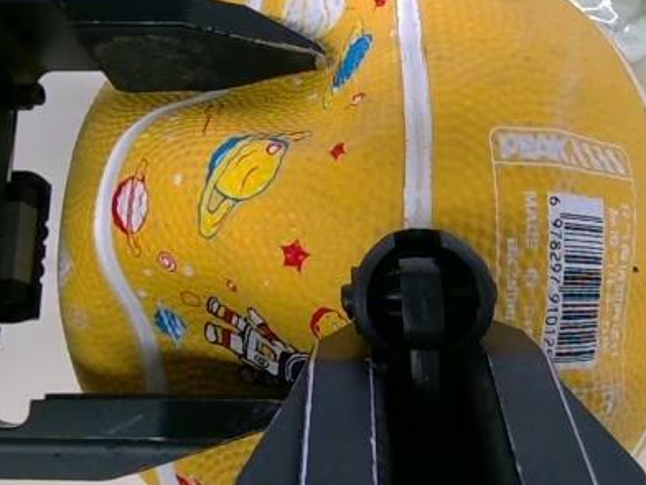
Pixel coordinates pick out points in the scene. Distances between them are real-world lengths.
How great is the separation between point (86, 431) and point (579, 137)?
0.105 m

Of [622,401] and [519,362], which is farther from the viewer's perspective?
[622,401]

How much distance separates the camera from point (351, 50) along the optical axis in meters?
0.134

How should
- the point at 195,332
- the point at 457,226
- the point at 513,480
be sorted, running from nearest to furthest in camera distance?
1. the point at 513,480
2. the point at 457,226
3. the point at 195,332

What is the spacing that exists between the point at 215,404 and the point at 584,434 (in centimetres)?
7.1

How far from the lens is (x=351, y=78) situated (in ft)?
0.422

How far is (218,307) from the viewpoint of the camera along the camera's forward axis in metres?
0.123

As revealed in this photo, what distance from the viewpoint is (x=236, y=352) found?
4.87 inches

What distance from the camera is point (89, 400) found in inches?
4.67

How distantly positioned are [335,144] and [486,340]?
50 mm

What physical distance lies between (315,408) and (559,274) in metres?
0.057

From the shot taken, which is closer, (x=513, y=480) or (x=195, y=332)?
(x=513, y=480)

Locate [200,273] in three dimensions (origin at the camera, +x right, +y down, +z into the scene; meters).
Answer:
(-0.023, 0.006, 0.123)

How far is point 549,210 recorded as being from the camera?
0.109 meters

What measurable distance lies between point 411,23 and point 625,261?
0.061 m

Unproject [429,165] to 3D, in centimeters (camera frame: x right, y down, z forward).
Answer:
(1.8, -1.3, 10.8)

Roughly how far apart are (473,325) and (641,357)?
57 millimetres

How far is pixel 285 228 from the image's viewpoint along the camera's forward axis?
0.114 metres

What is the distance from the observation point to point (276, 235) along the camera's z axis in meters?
0.114

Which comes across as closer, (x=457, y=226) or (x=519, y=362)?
(x=519, y=362)

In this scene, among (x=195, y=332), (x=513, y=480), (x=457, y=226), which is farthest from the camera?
(x=195, y=332)

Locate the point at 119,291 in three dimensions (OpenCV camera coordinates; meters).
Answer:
(-0.043, 0.010, 0.135)

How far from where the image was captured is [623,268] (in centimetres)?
11.5
